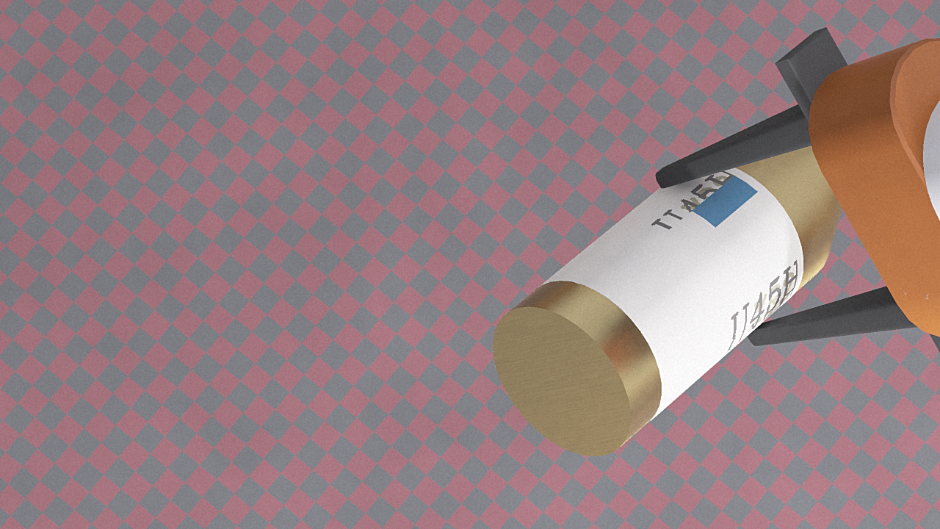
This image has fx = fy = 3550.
The straight-line distance between the bottle seen at <663, 299> and point <452, 211> is 38 cm.
In camera coordinates, the bottle seen at <663, 299> has a depth of 104 cm.
Point <722, 528> appears at a camera distance of 139 cm.
Between point <120, 159> and point <643, 205>, the one that lies farther from the camera is point <120, 159>.
